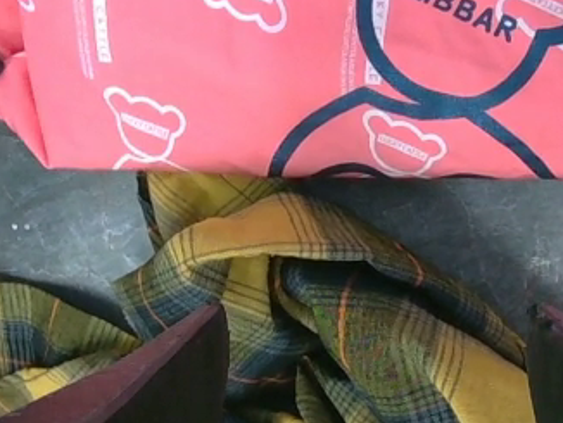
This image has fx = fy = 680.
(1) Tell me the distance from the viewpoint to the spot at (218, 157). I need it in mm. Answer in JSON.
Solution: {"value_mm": 277}
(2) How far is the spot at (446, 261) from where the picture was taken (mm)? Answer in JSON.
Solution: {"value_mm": 292}
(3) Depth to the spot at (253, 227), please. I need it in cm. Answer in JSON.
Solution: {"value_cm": 25.3}
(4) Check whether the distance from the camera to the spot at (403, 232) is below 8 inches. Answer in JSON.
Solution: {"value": false}
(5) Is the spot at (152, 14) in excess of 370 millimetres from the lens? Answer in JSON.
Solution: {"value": false}
